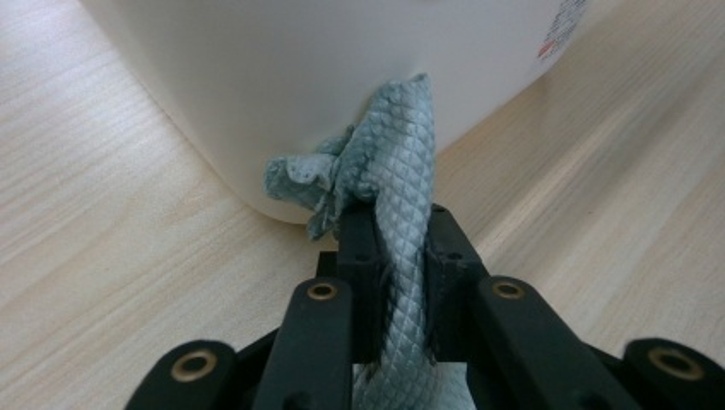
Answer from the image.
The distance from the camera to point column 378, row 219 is 3.6 inches.
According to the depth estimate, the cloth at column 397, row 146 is 3.4 inches from the camera.
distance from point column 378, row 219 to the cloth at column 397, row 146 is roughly 0.7 inches
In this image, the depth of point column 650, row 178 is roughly 6.0 inches.
